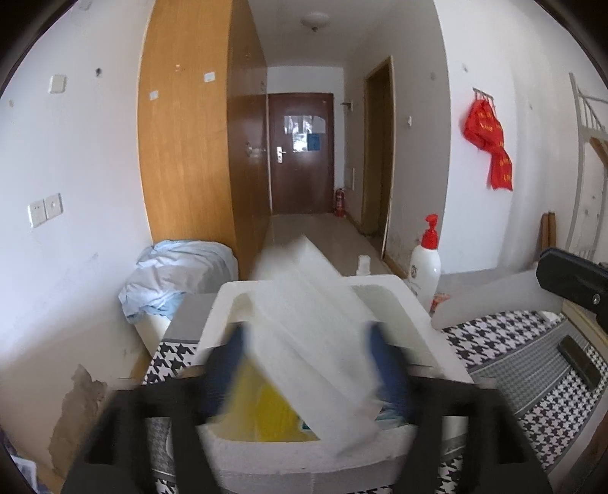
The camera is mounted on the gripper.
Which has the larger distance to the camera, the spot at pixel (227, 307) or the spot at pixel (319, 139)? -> spot at pixel (319, 139)
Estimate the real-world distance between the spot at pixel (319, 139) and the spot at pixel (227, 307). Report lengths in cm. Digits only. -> 374
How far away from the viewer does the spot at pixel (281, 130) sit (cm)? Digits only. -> 321
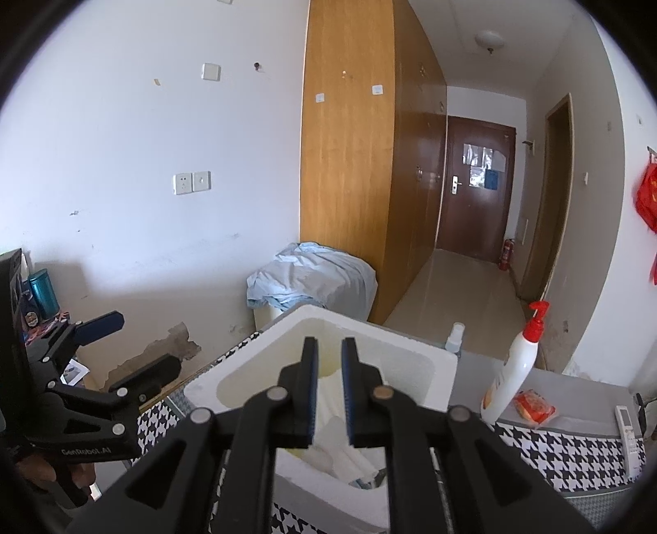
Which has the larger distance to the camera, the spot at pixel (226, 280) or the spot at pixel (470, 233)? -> spot at pixel (470, 233)
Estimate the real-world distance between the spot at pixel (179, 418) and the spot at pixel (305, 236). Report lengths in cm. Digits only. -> 145
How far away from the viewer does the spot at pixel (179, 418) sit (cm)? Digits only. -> 28
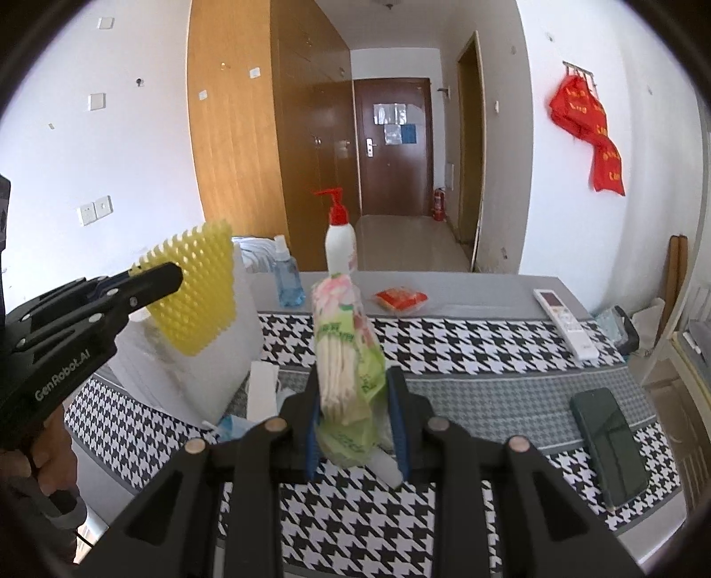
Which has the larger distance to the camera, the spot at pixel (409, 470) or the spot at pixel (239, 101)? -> spot at pixel (239, 101)
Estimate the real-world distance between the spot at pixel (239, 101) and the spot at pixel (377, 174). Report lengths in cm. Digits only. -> 268
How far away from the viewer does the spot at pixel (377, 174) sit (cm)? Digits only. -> 349
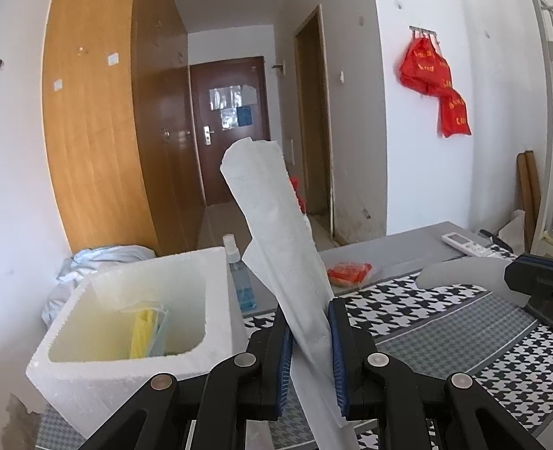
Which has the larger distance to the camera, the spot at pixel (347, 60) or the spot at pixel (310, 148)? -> spot at pixel (310, 148)
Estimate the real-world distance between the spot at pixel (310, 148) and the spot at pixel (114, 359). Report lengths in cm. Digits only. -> 278
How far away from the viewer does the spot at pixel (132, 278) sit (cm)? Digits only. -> 27
